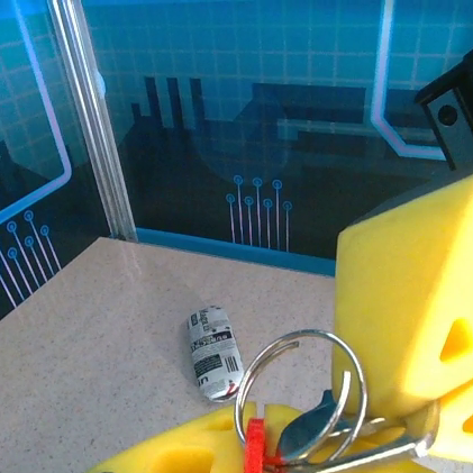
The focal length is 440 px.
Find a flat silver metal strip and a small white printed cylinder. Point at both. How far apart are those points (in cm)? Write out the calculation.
Flat silver metal strip: pixel (371, 457), depth ≈ 5.8 cm
Small white printed cylinder: pixel (211, 355), depth ≈ 56.5 cm
Gap in the image plane ≈ 11.1 cm
Depth gap = 56.5 - 5.8 = 50.7 cm
Distance = √(gap in the image plane² + depth gap²) = √(11.1² + 50.7²) = 51.9 cm
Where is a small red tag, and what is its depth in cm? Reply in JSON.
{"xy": [255, 461], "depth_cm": 6.4}
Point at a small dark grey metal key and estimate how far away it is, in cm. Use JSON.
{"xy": [319, 415], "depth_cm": 6.9}
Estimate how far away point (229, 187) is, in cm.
79.4
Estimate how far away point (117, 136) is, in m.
0.820
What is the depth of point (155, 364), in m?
0.607
